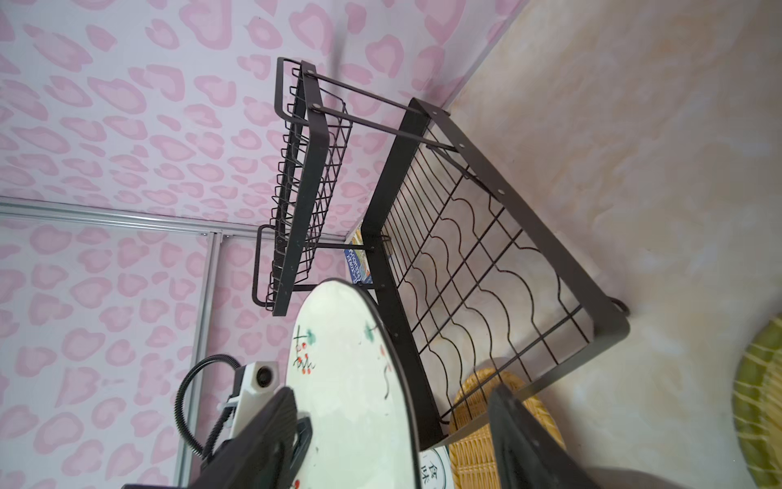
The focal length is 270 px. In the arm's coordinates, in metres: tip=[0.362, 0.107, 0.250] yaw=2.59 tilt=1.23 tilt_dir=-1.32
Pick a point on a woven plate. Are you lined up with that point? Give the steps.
Woven plate: at (473, 464)
Where the gripper would land if lowered straight down: (682, 356)
Gap right in the image: about -0.211 m
Gap up in the image: about -0.139 m
Image right, in the arm's axes = (cos(yaw), sin(yaw)) = (cos(2.59), sin(2.59)) = (-0.852, 0.524)
Image up, in the arm's axes = (-sin(yaw), cos(yaw)) = (-0.524, -0.852)
Move = gap right * image right + gap up * image up = -0.211 * (-0.852, 0.524) + (-0.139) * (-0.524, -0.852) = (0.253, 0.008) m
Target = tip + move = (0.362, 0.107) + (0.253, 0.008) = (0.615, 0.115) m
Distance to move = sqrt(0.253^2 + 0.008^2) = 0.253 m
Lined up (within 0.02 m)? 0.253 >= 0.02, so no
